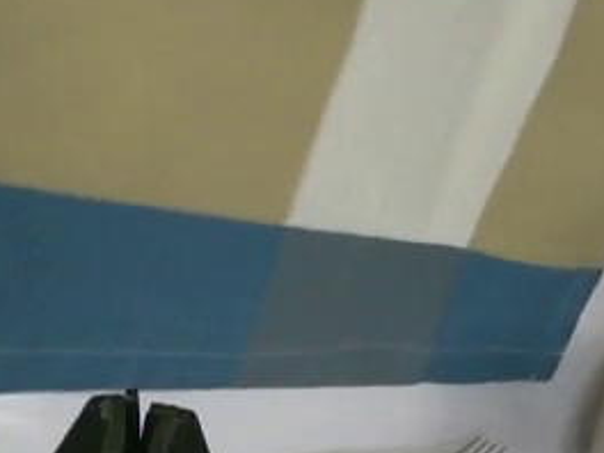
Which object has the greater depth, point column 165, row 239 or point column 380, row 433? That's point column 380, row 433.
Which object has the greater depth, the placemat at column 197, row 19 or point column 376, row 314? That's point column 376, row 314.
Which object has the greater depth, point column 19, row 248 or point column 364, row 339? That's point column 364, row 339.
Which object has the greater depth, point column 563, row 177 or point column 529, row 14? That's point column 563, row 177.
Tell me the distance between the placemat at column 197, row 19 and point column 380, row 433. approx 10.7 in
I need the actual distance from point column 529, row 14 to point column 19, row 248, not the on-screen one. Straight line: 10.2 in.
